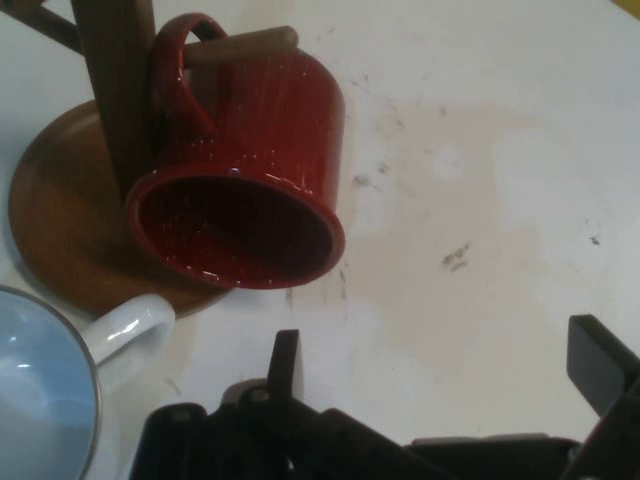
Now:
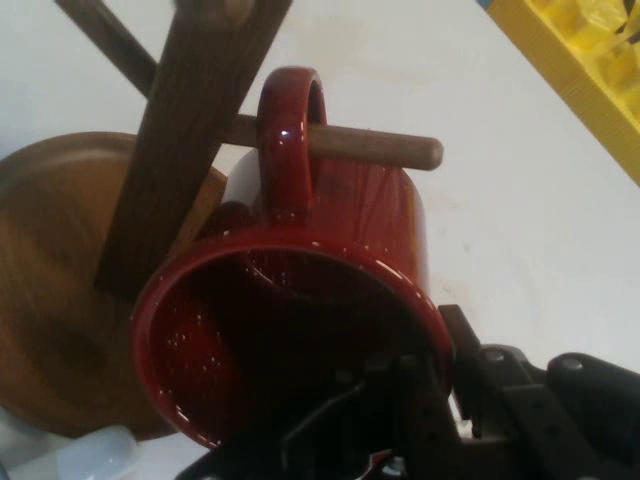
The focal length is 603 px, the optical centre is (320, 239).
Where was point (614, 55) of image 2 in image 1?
out of view
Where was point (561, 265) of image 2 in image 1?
[544, 100]
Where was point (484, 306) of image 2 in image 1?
[467, 155]
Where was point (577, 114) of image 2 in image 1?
out of view
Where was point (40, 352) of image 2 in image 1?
[100, 267]
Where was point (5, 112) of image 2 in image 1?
[30, 101]
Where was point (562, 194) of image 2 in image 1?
[539, 33]
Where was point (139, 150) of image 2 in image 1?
[98, 97]
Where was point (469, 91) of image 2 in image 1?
out of view
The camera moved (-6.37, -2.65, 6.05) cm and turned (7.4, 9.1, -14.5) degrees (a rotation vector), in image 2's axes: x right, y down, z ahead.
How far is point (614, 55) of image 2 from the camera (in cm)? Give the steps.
Match in image 1: out of view, so can't triangulate
Estimated depth ≈ 80.5 cm
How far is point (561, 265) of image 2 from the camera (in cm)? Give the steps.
Match in image 1: (544, 100)
Lens distortion: small
Without the rotation = (544, 100) rotated by (-7.4, -9.1, 14.5) degrees = (455, 229)
Shift in x = 455 − 561 = -106 px
Pixels from centre = 455 − 320 = 135 px
Depth = (focal length × move right − pixels from centre × move ahead) ÷ shift = (603 × (-6.37) − 135 × 6.05) ÷ (-106) = (-3841.11 − 816.75) ÷ (-106) = -4657.86 ÷ (-106) = 43.9 cm
